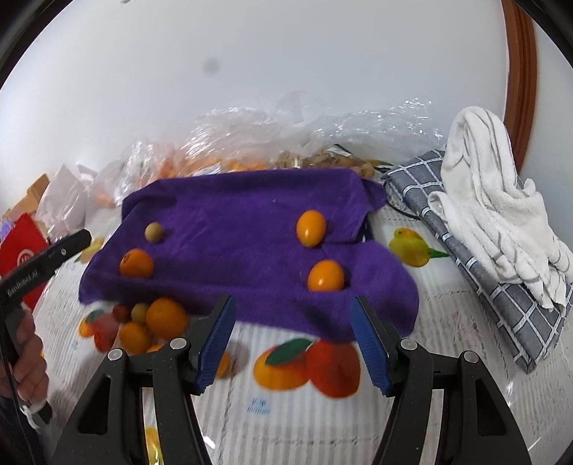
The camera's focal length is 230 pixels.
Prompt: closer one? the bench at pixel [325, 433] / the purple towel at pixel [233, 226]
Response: The bench.

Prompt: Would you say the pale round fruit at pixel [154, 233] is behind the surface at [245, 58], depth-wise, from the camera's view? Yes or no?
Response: No.

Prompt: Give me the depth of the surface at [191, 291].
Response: Approx. 0.176 m.

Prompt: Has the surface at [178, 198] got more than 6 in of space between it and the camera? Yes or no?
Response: Yes.

